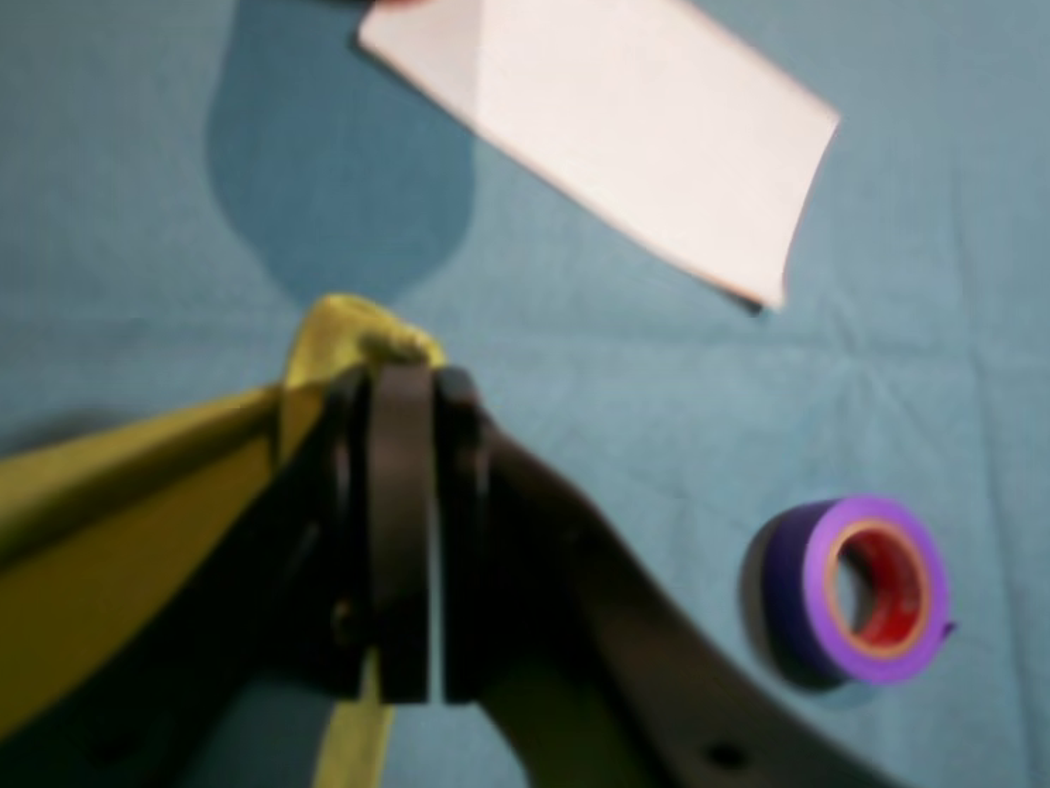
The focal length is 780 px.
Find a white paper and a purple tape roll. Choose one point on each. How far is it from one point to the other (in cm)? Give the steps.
White paper: at (555, 45), depth ≈ 20.8 cm
Purple tape roll: at (863, 530), depth ≈ 20.8 cm
Difference across the image ≈ 15.4 cm
Depth difference = 20.8 - 20.8 = 0.0 cm
Straight-line distance = sqrt(difference across the image^2 + depth difference^2) = sqrt(15.4^2 + 0.0^2) = 15.4 cm
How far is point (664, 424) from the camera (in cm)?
20.6
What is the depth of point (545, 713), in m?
0.079
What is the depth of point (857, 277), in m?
0.238
